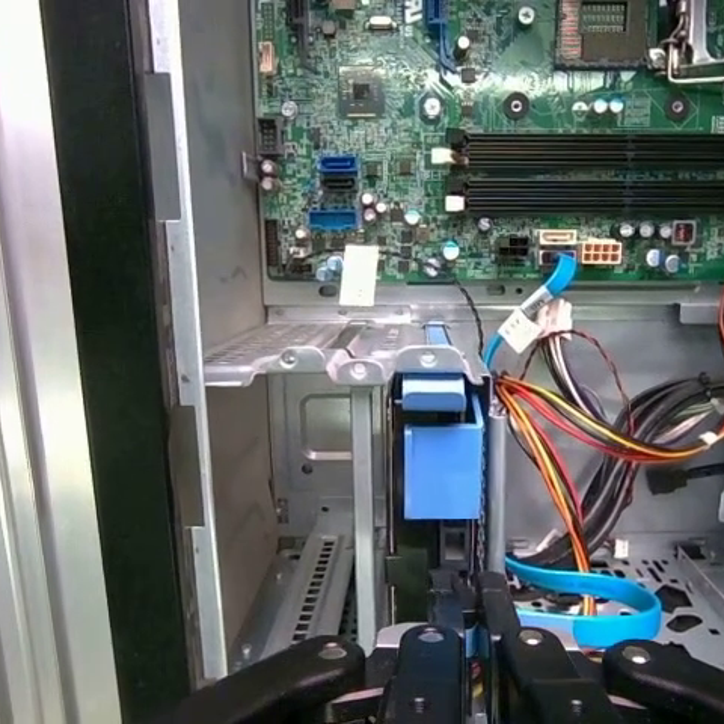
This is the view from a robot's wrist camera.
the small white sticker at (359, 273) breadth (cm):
1.5
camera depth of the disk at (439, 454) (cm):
15.8
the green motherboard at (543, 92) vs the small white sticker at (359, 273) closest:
small white sticker
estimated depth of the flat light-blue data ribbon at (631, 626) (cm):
16.3
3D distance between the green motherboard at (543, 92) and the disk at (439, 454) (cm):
19.5
